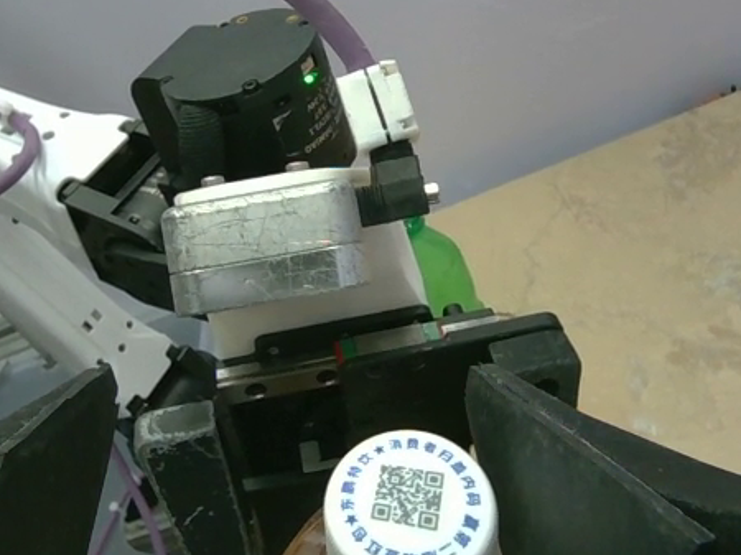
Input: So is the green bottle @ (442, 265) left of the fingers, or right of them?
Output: right
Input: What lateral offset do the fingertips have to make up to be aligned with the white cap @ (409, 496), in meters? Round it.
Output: right by 0.02m
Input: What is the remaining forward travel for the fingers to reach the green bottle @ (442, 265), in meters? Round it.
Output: 0.29m
